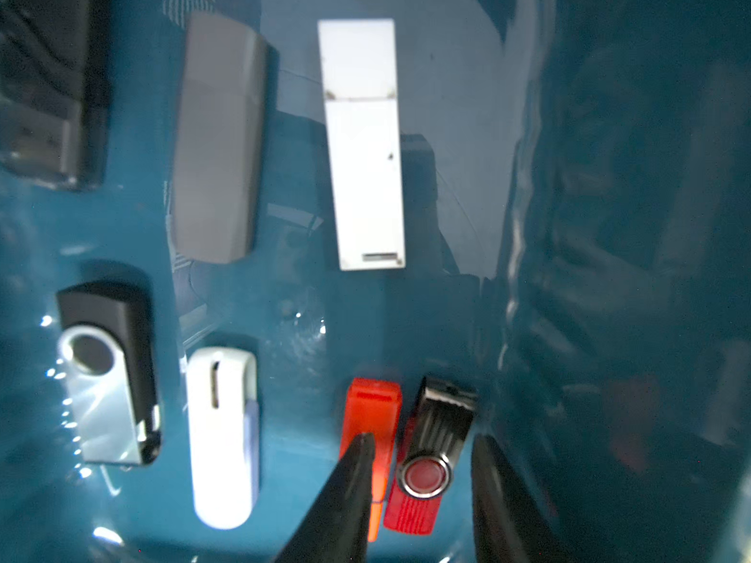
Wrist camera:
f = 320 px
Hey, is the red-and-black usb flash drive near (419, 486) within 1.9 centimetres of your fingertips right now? Yes
